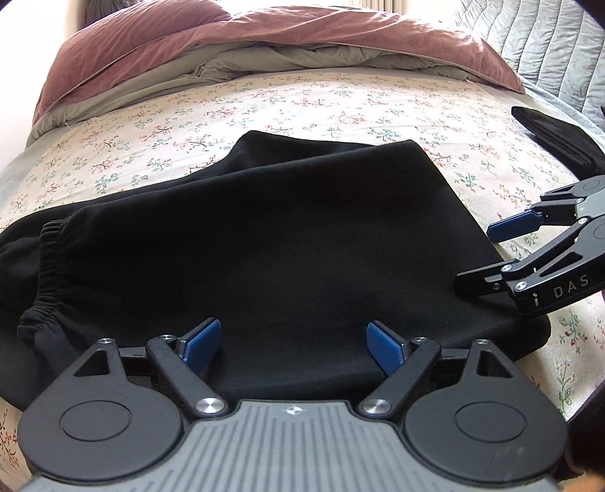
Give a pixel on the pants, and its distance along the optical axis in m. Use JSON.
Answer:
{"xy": [264, 235], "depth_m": 0.199}

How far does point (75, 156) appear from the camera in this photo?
398mm

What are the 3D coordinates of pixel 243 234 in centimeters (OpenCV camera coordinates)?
(-3.6, -1.7, 19.7)

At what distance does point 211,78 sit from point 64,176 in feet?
1.47

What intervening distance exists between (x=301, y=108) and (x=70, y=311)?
43.2cm

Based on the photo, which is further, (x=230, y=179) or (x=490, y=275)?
(x=230, y=179)

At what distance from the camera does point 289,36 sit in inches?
22.46

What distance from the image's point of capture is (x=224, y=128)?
1.252 feet

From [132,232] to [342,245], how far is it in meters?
0.15

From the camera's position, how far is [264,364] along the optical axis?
14.1 centimetres

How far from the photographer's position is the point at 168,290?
0.17 metres

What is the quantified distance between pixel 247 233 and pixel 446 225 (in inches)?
6.41

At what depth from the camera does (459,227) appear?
8.33 inches

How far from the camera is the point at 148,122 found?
17.41 inches

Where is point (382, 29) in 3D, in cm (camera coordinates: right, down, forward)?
(25.2, -65.6, 57.6)

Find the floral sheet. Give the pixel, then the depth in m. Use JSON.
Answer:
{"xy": [340, 101], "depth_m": 0.438}

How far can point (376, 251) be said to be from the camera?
0.20 metres

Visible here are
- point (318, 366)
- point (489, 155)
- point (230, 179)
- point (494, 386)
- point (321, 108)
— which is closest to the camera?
point (494, 386)

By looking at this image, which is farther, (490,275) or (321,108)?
(321,108)
